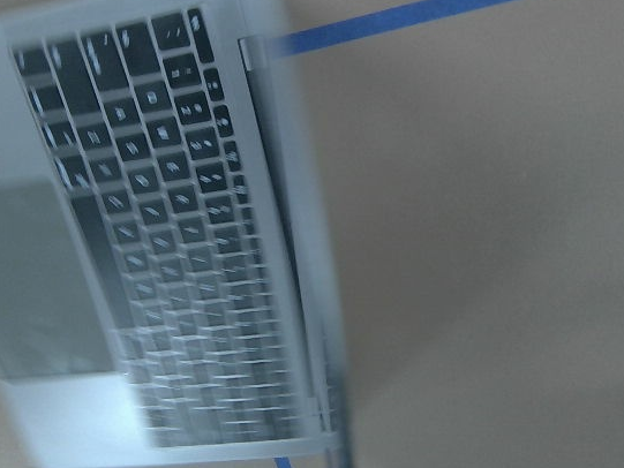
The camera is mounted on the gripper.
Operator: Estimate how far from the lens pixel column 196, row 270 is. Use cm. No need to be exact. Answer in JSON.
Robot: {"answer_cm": 30}
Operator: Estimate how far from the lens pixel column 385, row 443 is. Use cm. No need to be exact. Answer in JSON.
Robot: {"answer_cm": 38}
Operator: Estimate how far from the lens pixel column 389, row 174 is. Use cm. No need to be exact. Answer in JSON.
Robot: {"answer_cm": 29}
